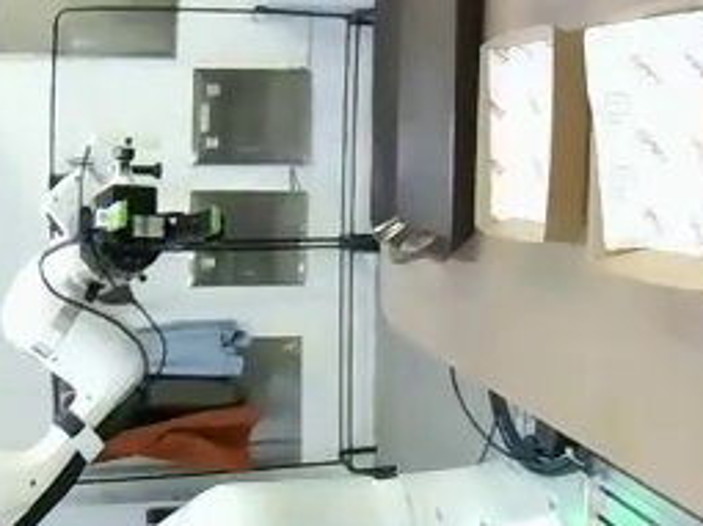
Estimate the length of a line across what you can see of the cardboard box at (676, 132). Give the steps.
True span ~ 14.5 cm
Edges: (676, 9), (676, 287)
Span in the image = 287 - 9 = 278 px
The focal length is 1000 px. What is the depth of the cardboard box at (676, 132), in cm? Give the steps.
Depth = focal length * true span / span in the image = 1000 * 14.5 / 278 = 52.2 cm
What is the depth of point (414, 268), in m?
1.01
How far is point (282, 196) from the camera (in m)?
4.02
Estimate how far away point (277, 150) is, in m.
3.97
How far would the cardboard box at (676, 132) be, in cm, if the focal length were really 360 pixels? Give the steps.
Depth = focal length * true span / span in the image = 360 * 14.5 / 278 = 18.8 cm
